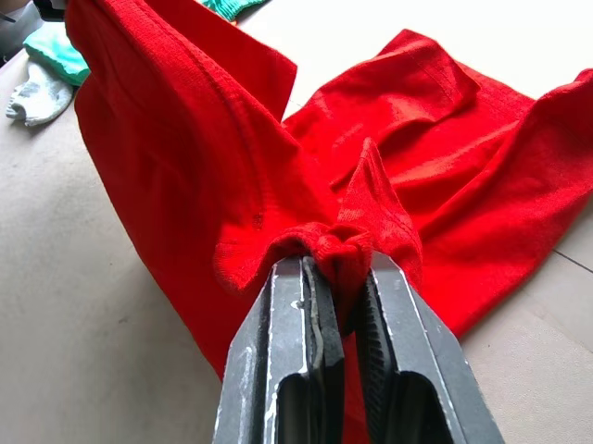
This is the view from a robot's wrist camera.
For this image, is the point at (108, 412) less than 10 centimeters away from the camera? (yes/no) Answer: no
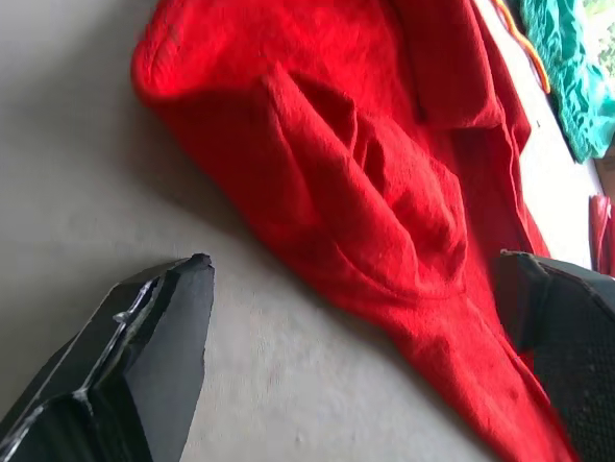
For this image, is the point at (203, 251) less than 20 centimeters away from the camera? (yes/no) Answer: yes
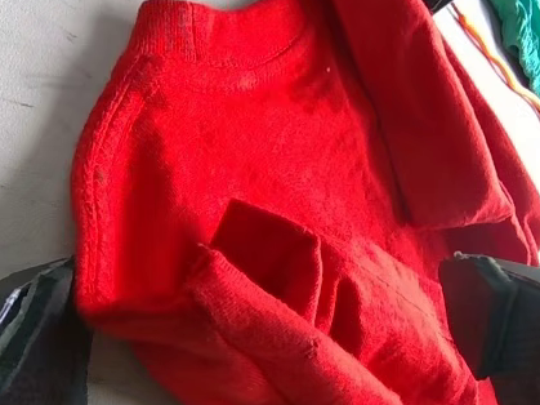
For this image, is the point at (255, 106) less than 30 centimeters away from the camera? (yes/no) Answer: yes
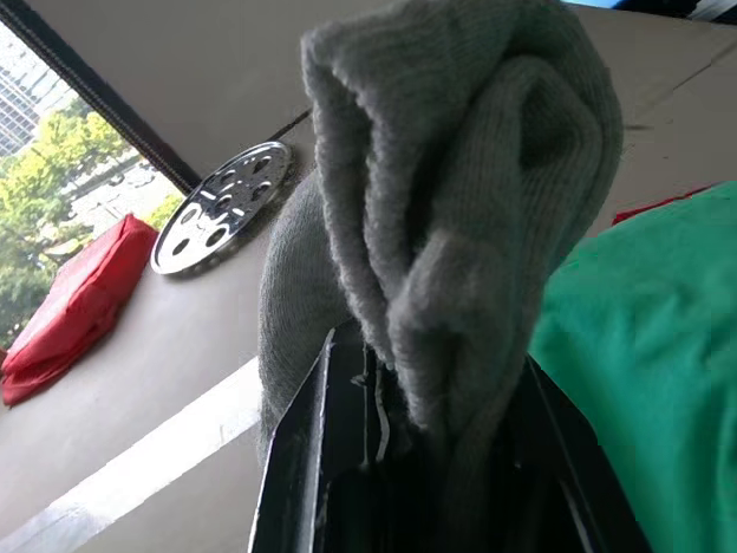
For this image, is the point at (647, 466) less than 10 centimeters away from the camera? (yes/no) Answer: no
